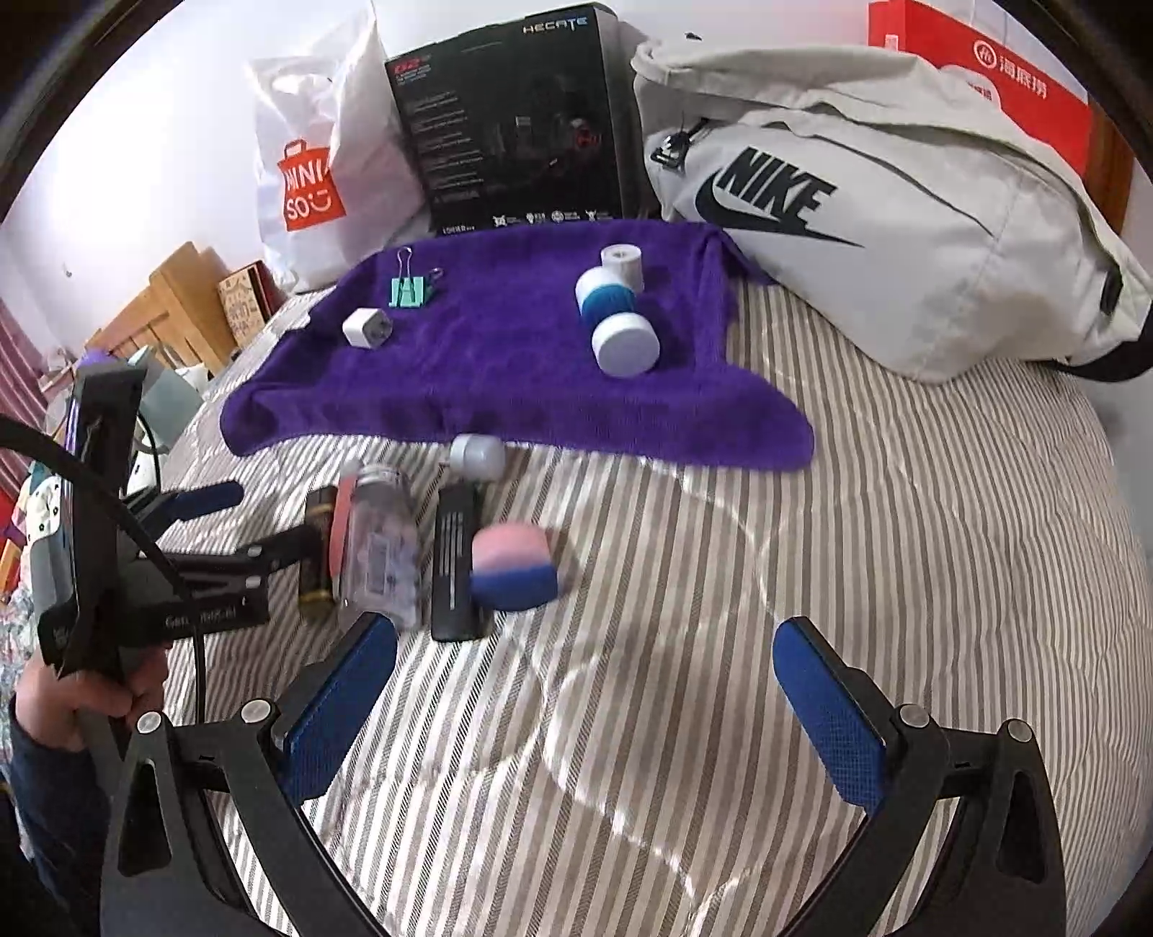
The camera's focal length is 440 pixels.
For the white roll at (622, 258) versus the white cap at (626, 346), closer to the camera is the white cap.
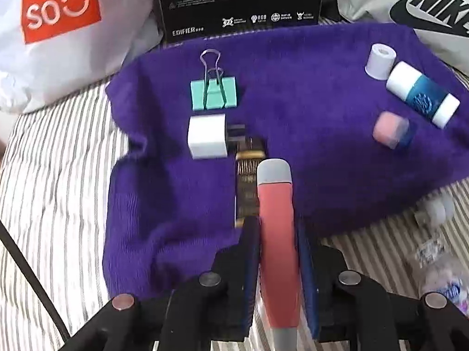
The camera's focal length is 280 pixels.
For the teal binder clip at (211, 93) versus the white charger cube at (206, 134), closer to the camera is the white charger cube.
